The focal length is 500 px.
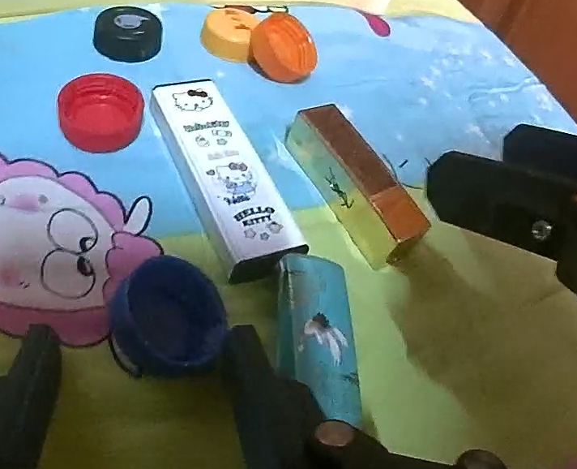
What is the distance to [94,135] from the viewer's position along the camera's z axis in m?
0.154

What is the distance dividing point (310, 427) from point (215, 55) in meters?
0.174

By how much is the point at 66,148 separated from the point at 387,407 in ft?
0.439

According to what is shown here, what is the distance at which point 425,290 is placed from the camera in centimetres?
17.1

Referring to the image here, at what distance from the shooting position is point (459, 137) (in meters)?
0.236

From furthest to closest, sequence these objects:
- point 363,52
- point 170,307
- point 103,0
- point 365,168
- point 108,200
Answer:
point 363,52, point 103,0, point 365,168, point 108,200, point 170,307

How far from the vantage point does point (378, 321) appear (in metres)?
0.157

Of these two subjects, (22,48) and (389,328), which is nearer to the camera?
(389,328)

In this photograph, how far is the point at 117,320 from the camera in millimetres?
117

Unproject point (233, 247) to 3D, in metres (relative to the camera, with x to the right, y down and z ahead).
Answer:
(-0.016, 0.004, 0.144)

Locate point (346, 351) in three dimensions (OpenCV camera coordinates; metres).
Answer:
(0.017, 0.032, 0.135)

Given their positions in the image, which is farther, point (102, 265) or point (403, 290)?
point (403, 290)

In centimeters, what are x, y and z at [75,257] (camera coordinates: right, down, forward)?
(-6.1, 0.7, 13.5)

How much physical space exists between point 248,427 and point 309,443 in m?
0.018

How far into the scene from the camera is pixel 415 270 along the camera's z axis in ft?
0.574

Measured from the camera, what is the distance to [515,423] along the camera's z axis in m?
0.152

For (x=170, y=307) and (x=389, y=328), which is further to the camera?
(x=389, y=328)

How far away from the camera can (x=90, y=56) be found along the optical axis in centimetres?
18.7

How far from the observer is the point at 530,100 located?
300mm

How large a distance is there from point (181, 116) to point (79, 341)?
0.086 meters

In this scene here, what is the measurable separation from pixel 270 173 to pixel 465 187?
0.247 feet

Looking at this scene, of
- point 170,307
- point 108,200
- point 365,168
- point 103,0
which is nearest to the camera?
point 170,307

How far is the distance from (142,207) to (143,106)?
0.131 ft
